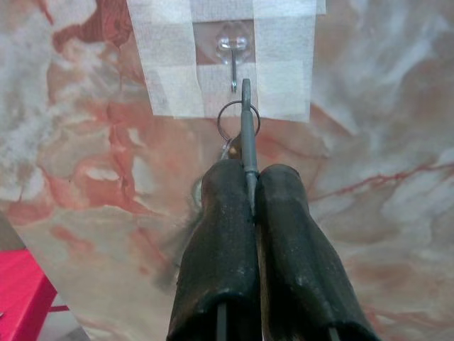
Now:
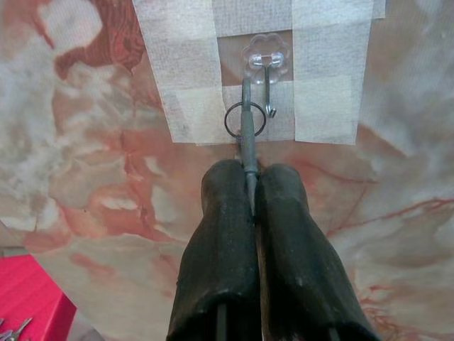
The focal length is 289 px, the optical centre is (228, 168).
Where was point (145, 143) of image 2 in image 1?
[129, 115]
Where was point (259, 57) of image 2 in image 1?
[227, 41]
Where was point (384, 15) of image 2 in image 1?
[325, 12]
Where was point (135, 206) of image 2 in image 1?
[116, 177]
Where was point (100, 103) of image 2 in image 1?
[90, 76]
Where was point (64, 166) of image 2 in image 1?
[53, 135]
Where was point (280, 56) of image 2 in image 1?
[244, 41]
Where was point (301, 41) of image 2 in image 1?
[261, 29]
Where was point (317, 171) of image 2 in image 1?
[278, 146]
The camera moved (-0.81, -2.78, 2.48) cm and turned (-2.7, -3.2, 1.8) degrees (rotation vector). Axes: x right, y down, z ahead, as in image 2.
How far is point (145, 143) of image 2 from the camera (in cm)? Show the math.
In image 1: (129, 115)
Lens distortion: small
Corrected for the turn = (129, 115) rotated by (2.7, 3.2, -1.8) degrees = (144, 105)
Shift in y = 105 - 143 = -38 px
Pixels from centre = 105 - 168 = -63 px
Depth = (focal length * move down - pixels from centre * move ahead) / shift = (289 * (-2.78) - (-63) * 2.48) / (-38) = (-803.42 - (-156.24)) / (-38) = -647.18 / (-38) = 17.0 cm
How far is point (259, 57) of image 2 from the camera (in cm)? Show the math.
In image 1: (227, 41)
Lens distortion: small
Corrected for the turn = (227, 41) rotated by (2.7, 3.2, -1.8) degrees = (239, 24)
Shift in y = 24 - 57 = -33 px
Pixels from centre = 24 - 168 = -144 px
Depth = (focal length * move down - pixels from centre * move ahead) / shift = (289 * (-2.78) - (-144) * 2.48) / (-33) = (-803.42 - (-357.12)) / (-33) = -446.3 / (-33) = 13.5 cm
